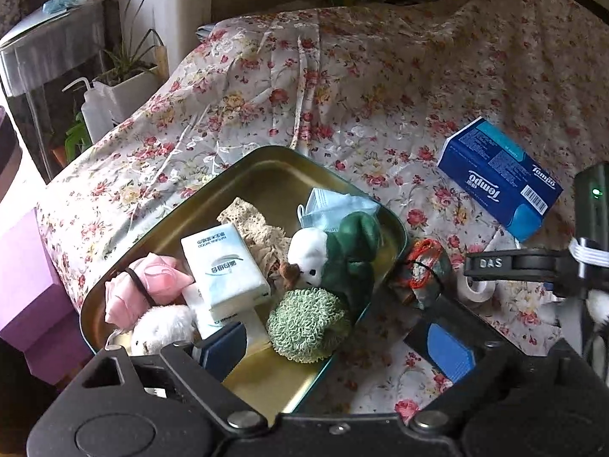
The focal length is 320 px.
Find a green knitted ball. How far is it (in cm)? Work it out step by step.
Position in the image: (309, 323)
Edges: (283, 356), (333, 293)
Apparent span = √((333 − 283)² + (356 − 293)²) = 80 px
Actual span ≈ 6.2 cm
Distance = focal length × actual span / apparent span = 320 × 6.2 / 80 = 24.8 cm
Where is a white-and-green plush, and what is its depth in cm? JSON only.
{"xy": [337, 255], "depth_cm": 25.1}
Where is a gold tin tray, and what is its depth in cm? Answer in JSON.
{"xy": [268, 174], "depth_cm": 36.5}
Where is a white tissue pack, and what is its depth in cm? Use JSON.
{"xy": [224, 268], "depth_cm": 23.6}
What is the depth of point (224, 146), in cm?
38.0
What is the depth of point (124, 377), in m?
0.07
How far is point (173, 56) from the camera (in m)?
0.45
